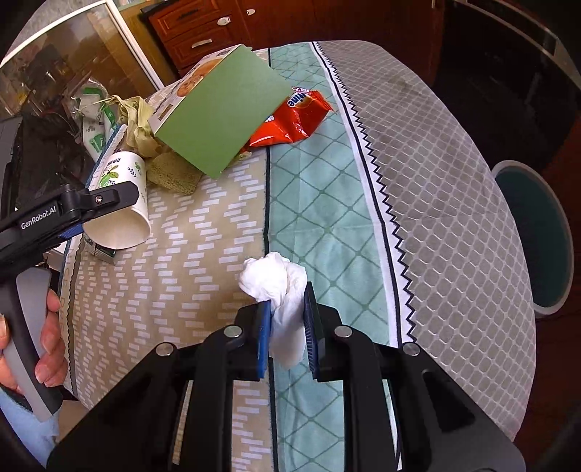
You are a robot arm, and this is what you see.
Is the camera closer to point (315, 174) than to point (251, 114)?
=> no
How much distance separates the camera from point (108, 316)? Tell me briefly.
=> Looks like 165 millimeters.
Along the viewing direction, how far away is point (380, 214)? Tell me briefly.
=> Approximately 154 millimeters.
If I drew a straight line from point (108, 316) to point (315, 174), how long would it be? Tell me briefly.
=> Estimated: 250 millimeters.
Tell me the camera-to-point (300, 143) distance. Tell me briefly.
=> Its depth is about 198 millimeters.
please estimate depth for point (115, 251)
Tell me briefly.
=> Depth: 194 millimeters.
